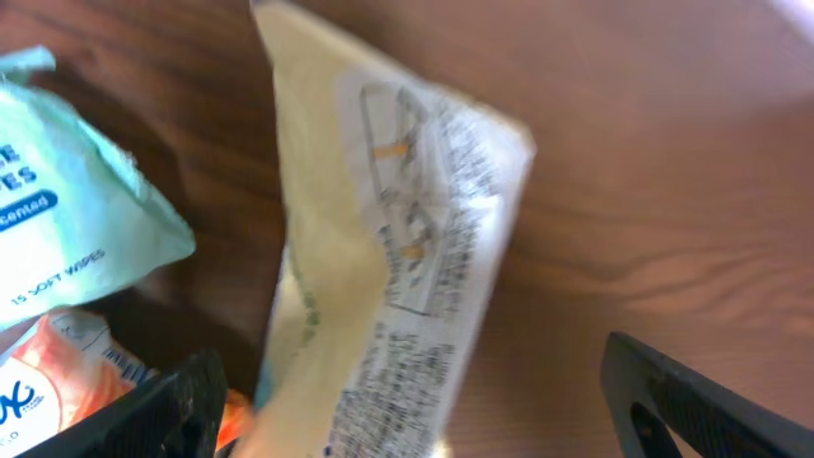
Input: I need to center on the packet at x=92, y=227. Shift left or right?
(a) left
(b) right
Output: a
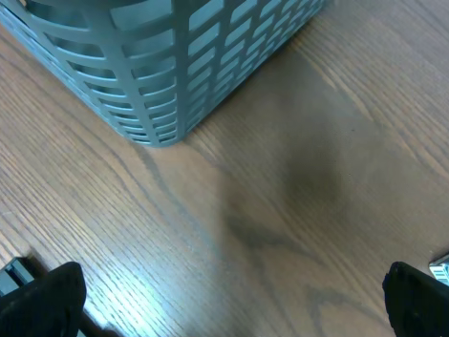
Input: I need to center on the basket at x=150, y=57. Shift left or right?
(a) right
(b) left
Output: b
